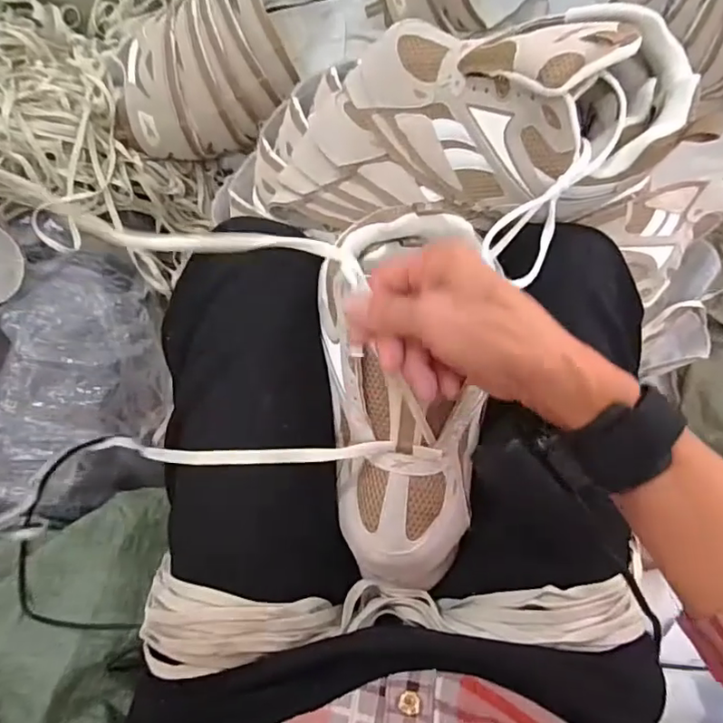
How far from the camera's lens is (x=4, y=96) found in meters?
0.668

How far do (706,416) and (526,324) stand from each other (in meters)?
0.627

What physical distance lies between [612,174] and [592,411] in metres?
0.193

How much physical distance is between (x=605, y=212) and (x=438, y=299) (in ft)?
1.182

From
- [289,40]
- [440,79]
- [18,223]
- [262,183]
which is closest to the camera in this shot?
[440,79]

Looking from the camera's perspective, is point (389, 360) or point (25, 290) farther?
point (25, 290)

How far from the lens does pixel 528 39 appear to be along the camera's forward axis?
1.129 ft

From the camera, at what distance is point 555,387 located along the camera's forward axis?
251 mm

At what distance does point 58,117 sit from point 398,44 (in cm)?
47.6

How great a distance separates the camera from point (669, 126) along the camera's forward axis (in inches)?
13.90

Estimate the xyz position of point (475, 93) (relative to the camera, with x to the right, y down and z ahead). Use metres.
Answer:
(0.077, -0.182, 0.382)

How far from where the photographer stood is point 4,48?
725mm

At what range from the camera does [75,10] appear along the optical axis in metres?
0.786

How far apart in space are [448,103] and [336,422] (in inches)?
9.54

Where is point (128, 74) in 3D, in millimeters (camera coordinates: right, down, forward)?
(-290, -357, 698)

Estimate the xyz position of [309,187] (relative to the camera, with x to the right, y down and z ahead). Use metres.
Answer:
(-0.046, -0.152, 0.492)

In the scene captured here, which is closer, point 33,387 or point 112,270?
point 33,387

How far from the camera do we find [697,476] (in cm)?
23.8

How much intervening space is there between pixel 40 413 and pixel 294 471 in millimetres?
370

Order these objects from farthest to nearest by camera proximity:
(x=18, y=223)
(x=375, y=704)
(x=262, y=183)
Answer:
(x=18, y=223) → (x=262, y=183) → (x=375, y=704)

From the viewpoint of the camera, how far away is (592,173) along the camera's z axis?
1.188ft

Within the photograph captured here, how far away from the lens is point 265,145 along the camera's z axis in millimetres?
598

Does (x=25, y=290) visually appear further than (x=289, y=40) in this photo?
No
